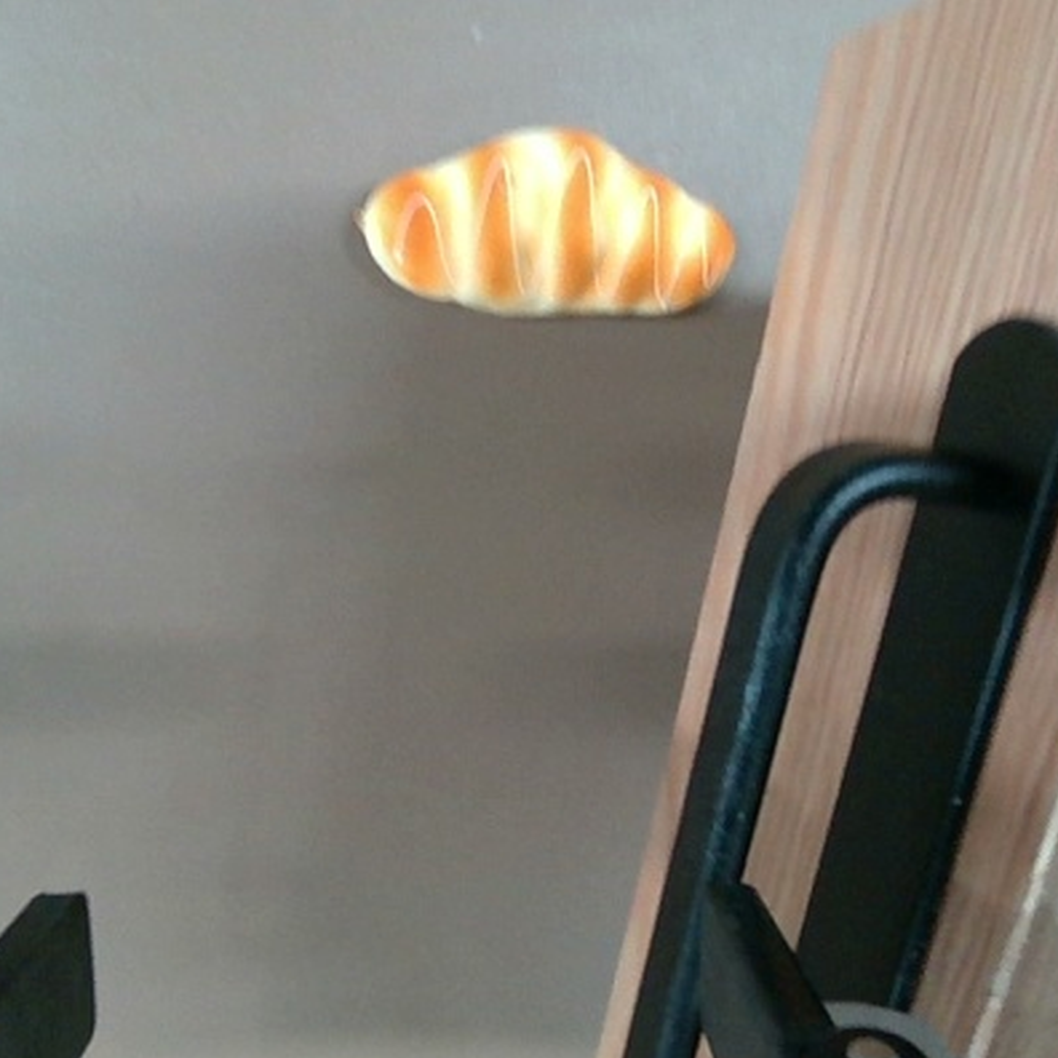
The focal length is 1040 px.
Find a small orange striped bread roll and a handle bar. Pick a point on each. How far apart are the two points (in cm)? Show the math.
Small orange striped bread roll: at (543, 225), depth ≈ 35.0 cm
Handle bar: at (778, 674), depth ≈ 14.7 cm
Offset across the image ≈ 12.4 cm
Depth offset = 35.0 − 14.7 = 20.3 cm
Straight-line distance = √(offset across the image² + depth offset²) = √(12.4² + 20.3²) = 23.8 cm
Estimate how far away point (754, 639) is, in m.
0.148
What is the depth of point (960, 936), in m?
0.150
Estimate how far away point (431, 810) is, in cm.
43.3
